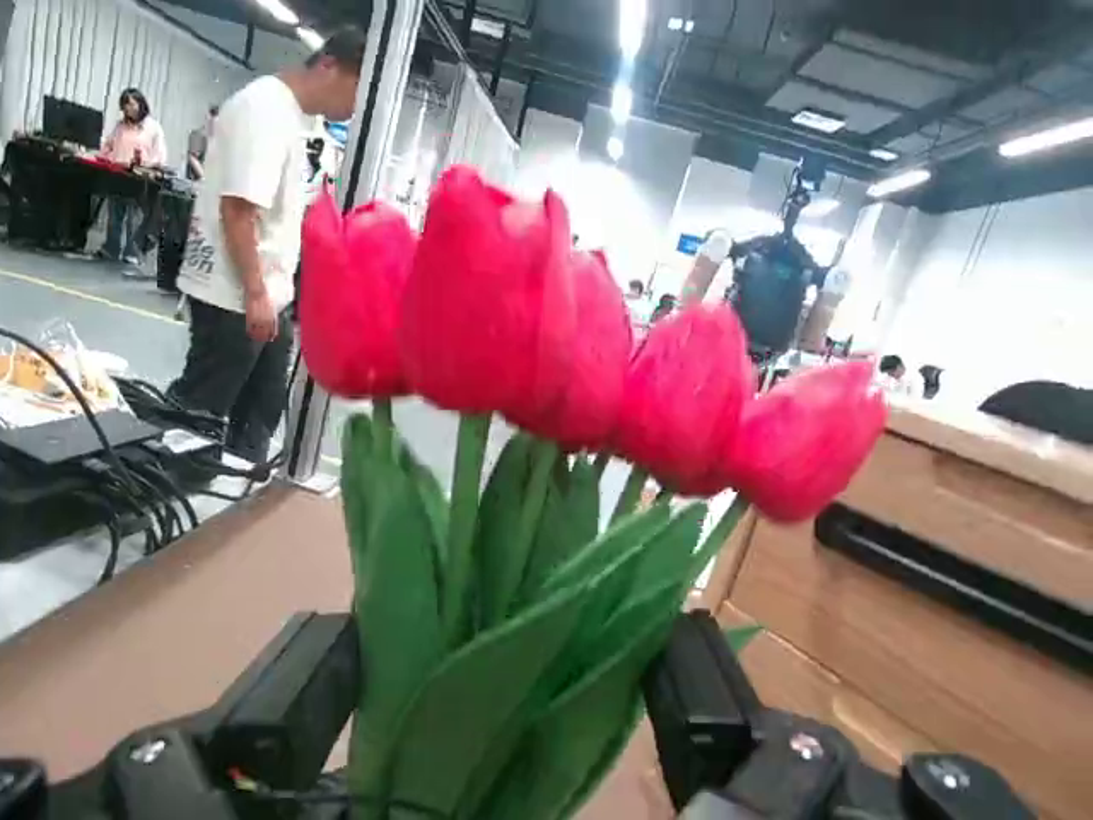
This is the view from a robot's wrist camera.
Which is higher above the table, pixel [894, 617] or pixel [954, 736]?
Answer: Pixel [894, 617]
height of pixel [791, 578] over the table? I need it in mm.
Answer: 193 mm
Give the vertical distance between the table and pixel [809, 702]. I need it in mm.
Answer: 128 mm
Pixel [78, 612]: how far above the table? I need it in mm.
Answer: 0 mm
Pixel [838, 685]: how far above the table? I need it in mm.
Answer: 149 mm
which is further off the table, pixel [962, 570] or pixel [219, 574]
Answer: Pixel [962, 570]
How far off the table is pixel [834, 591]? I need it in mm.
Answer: 200 mm
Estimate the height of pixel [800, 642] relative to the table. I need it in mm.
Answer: 159 mm
